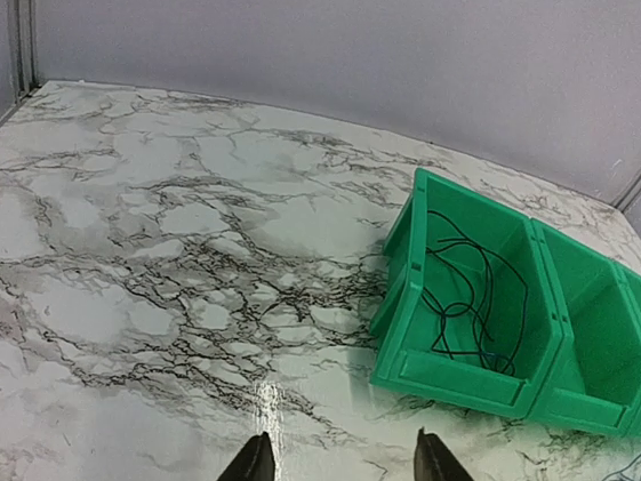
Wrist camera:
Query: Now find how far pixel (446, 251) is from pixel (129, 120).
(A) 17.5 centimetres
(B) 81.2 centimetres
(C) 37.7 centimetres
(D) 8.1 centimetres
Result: (C) 37.7 centimetres
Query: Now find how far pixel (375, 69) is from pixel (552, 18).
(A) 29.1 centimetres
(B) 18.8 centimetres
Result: (A) 29.1 centimetres
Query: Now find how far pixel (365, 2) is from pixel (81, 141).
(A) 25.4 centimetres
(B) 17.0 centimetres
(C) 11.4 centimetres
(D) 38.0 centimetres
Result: (D) 38.0 centimetres
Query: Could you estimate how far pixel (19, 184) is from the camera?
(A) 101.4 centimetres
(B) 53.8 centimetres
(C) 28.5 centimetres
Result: (C) 28.5 centimetres
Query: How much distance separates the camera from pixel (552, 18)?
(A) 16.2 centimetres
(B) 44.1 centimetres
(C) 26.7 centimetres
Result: (B) 44.1 centimetres
